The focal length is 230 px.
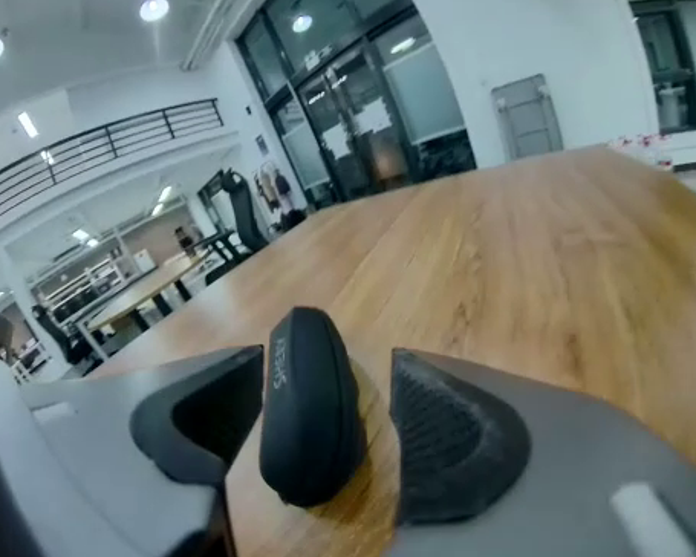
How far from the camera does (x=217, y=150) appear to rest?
370.0cm

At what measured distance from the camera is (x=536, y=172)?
393 millimetres

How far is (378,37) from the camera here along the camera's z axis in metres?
2.131

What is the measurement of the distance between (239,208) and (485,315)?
1660 millimetres

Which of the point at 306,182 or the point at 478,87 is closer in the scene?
the point at 478,87

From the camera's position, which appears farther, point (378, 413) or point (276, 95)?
point (276, 95)

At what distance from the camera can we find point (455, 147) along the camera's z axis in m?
2.531

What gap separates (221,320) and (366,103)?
3.561 meters

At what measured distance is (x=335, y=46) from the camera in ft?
7.652

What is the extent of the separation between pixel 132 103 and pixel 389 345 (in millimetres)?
5170

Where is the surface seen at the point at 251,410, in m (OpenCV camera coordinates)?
(-0.038, 0.055, 0.087)

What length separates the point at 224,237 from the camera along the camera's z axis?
1305 millimetres

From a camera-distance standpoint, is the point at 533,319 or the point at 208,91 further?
the point at 208,91

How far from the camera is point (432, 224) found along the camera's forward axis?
390mm

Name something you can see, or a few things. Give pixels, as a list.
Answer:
- case [303,406]

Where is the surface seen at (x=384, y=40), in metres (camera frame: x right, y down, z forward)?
(0.588, -3.101, 2.130)

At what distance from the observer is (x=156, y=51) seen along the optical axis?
201.3 centimetres

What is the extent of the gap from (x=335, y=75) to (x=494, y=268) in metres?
3.858
